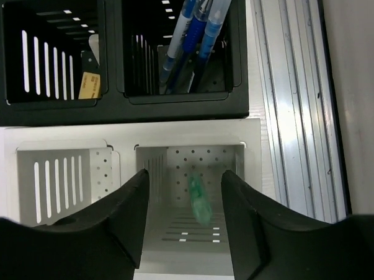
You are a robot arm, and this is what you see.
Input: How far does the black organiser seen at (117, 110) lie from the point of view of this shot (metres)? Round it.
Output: around 0.17 metres
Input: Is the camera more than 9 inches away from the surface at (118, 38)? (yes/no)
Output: no
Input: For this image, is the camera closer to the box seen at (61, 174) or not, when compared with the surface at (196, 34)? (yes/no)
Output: no
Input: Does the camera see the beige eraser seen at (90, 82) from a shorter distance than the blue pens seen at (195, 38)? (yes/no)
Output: no
